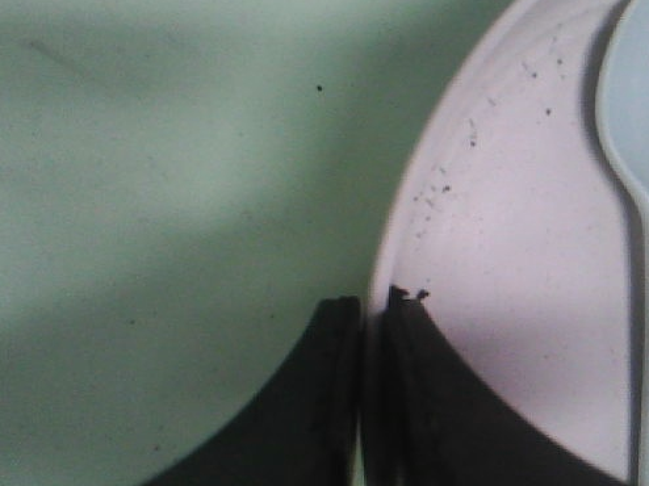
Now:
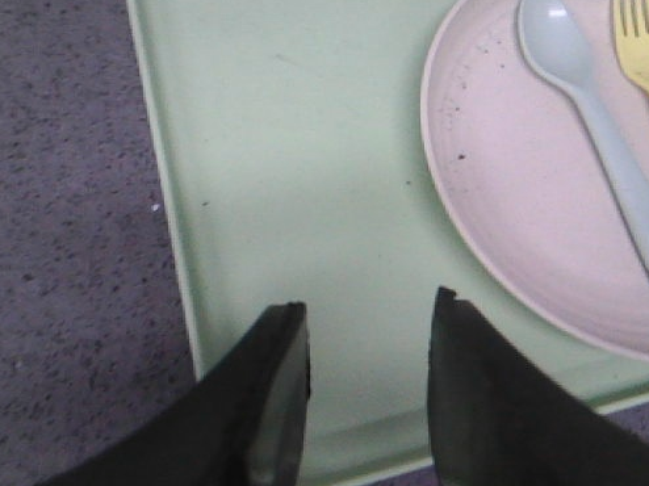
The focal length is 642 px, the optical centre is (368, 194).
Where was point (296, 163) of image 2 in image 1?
[44, 263]
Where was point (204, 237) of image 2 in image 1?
out of view
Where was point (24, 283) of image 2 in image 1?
out of view
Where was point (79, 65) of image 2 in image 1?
out of view
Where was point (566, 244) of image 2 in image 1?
hidden
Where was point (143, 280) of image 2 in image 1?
out of view
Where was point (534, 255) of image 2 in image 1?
hidden
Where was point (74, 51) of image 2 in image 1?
out of view
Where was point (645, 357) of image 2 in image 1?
out of view
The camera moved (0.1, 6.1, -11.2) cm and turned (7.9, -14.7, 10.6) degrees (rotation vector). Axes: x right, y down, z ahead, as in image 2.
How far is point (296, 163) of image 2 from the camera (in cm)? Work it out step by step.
In image 1: (44, 263)
Lens distortion: small
Corrected for the turn = (44, 263) rotated by (-7.9, 14.7, -10.6) degrees = (248, 386)
Disparity in y = 386 - 163 = 223 px
Pixels from centre = 386 - 194 = 192 px
Depth = (focal length * move down - pixels from centre * move ahead) / disparity = (642 * 6.1 - 192 * (-11.2)) / 223 = (3916.2 - (-2150.4)) / 223 = 6066.6 / 223 = 27.2 cm
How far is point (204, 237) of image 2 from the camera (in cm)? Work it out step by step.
In image 1: out of view, so can't triangulate
Depth ≈ 25.3 cm
